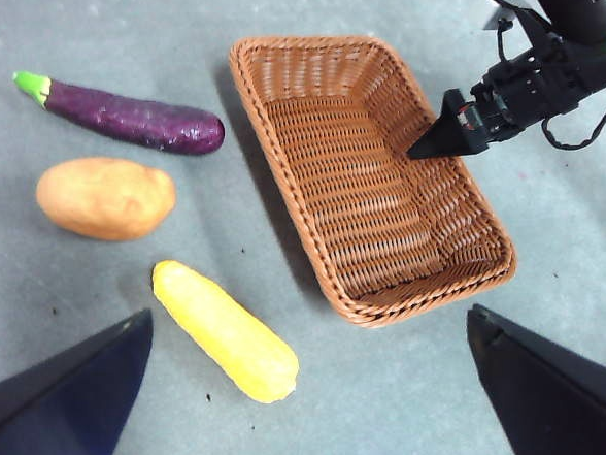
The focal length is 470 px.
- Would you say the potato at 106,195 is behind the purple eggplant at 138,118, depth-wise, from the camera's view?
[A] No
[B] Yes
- [A] No
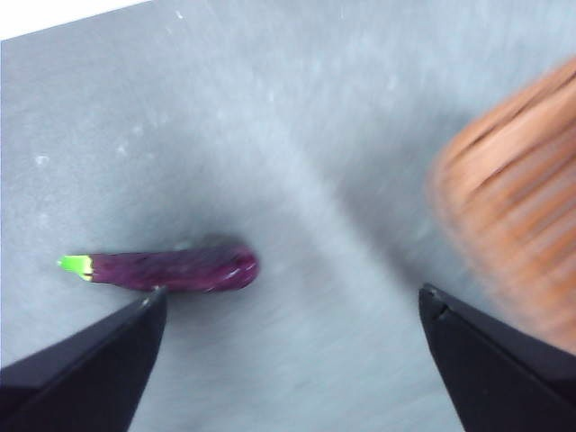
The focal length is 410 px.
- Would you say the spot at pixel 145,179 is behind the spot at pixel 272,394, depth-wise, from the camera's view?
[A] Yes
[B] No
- [A] Yes
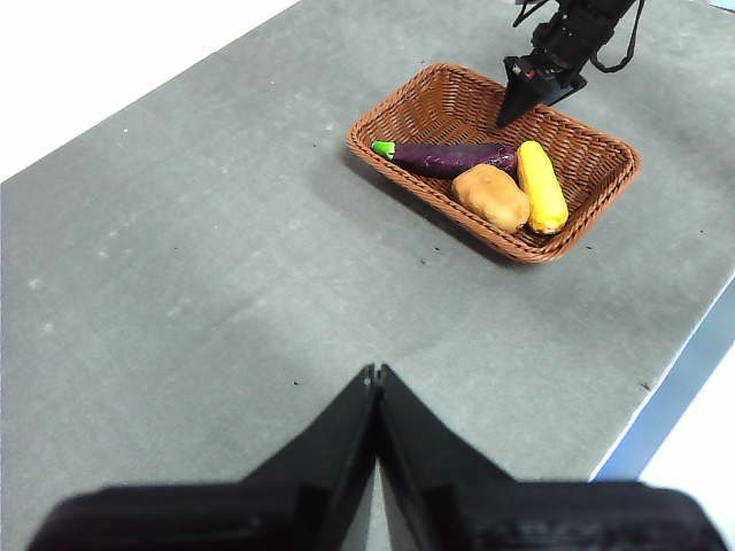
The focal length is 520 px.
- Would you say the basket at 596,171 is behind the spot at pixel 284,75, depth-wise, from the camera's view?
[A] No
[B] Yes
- [A] No
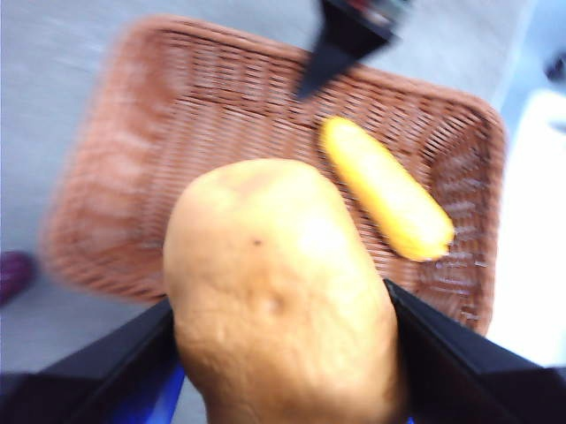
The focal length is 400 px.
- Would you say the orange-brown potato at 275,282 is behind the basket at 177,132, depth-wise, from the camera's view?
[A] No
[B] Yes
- [A] No
